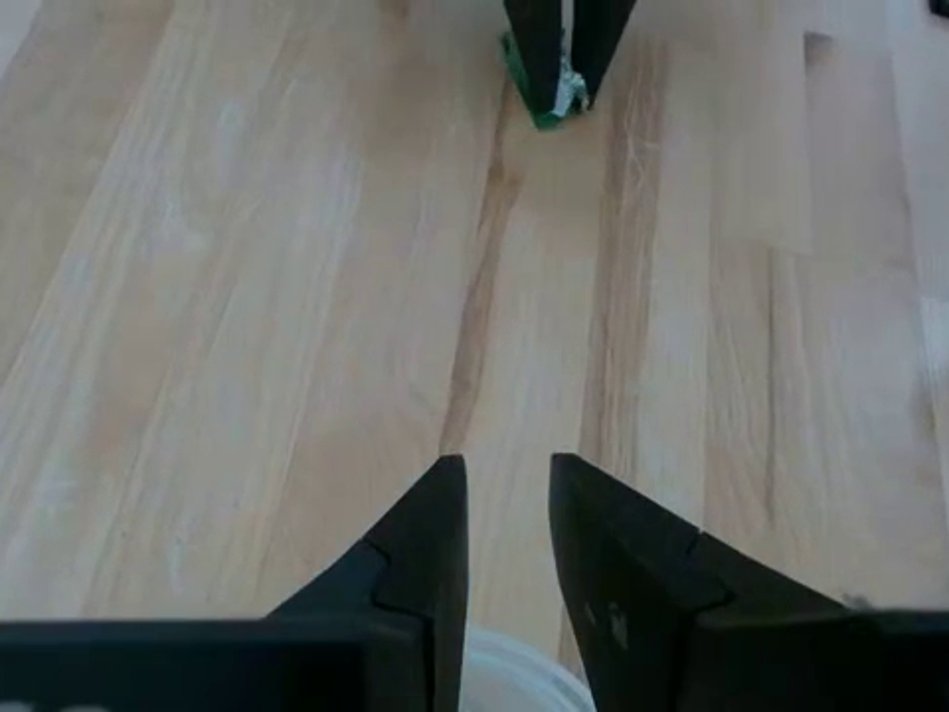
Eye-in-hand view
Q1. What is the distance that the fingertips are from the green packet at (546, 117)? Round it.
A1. approximately 8in

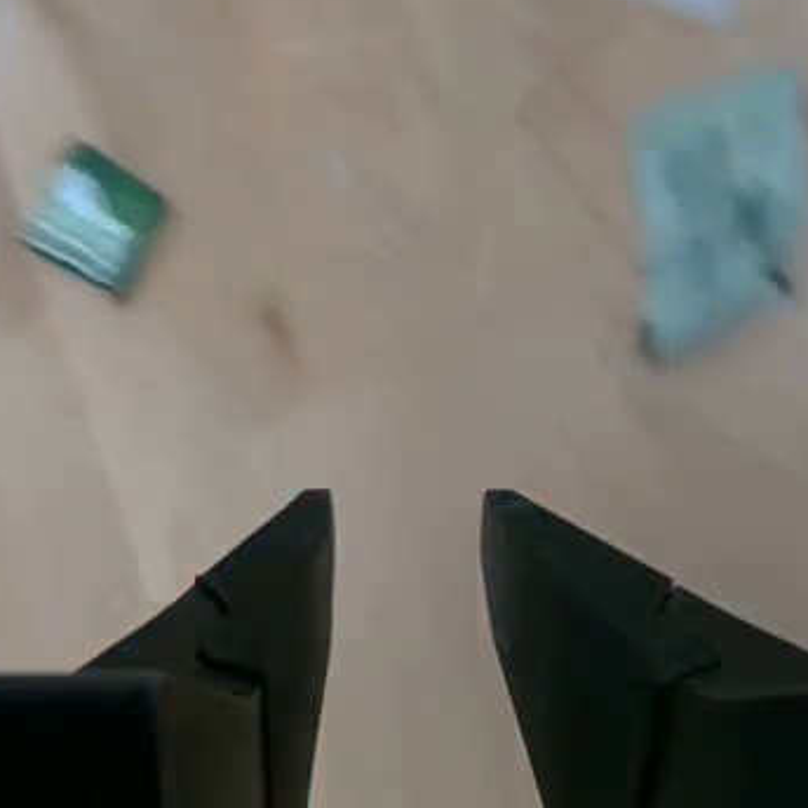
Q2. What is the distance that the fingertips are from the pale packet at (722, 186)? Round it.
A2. approximately 4in

